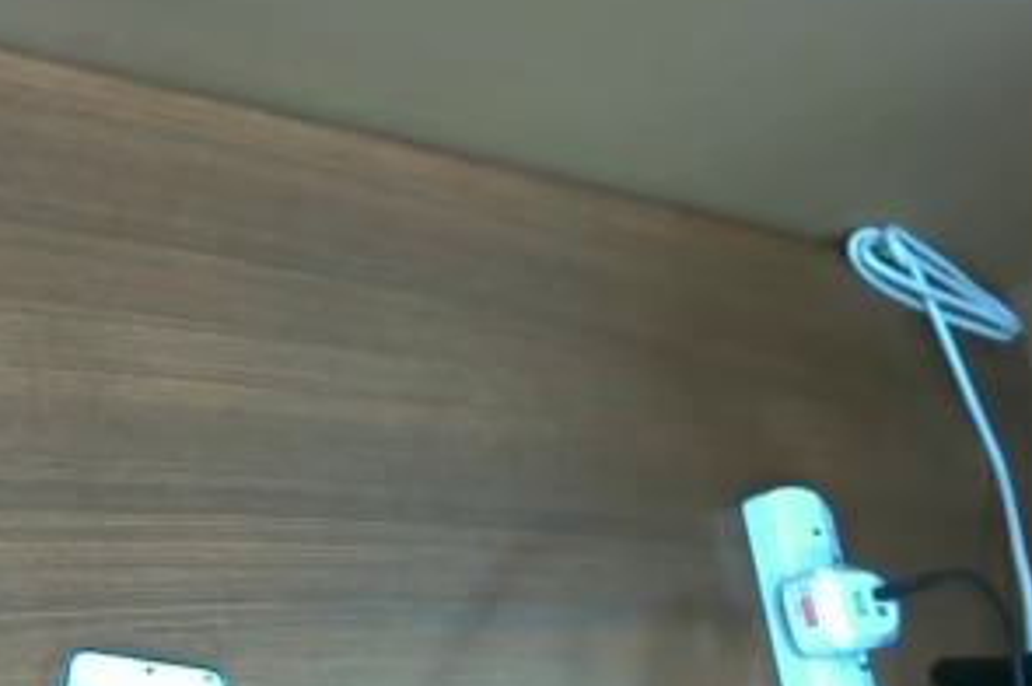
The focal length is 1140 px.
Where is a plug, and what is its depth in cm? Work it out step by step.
Location: (841, 624)
Edge pixels: (789, 621), (889, 601)
Size in the image = sqrt((889 - 789)**2 + (621 - 601)**2) = 102 px
True size ~ 5.6 cm
Depth = focal length * true size / size in the image = 1140 * 5.6 / 102 = 62.6 cm
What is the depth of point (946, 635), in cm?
75.7
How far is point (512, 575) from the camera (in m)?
0.59
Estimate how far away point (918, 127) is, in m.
0.71
